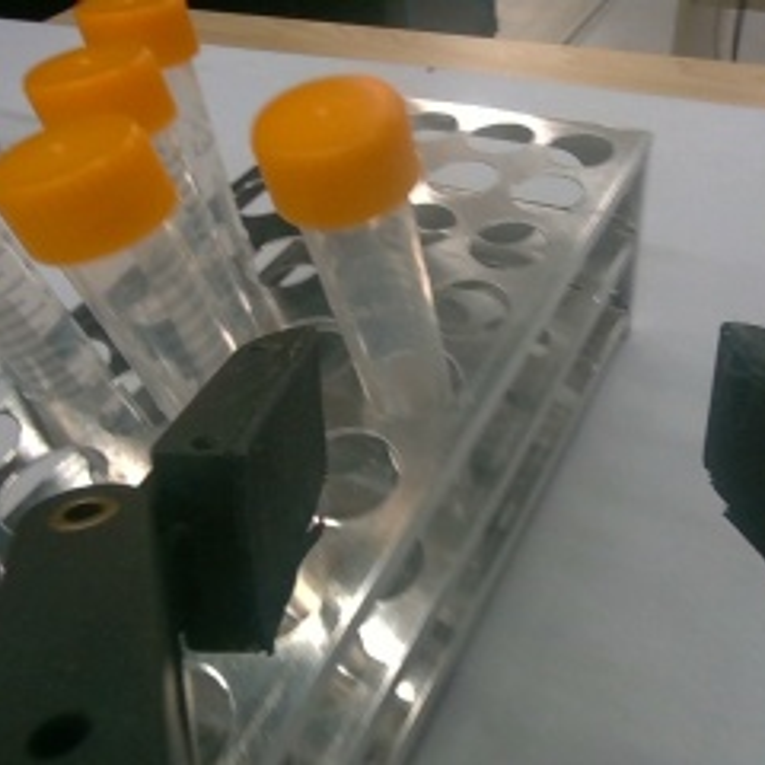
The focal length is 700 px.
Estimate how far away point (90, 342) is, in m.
0.15
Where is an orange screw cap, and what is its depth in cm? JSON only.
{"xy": [78, 183], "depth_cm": 8.5}
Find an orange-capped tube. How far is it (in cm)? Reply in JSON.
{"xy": [336, 151], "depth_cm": 8.8}
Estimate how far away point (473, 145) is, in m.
0.20
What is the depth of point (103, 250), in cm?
9.1
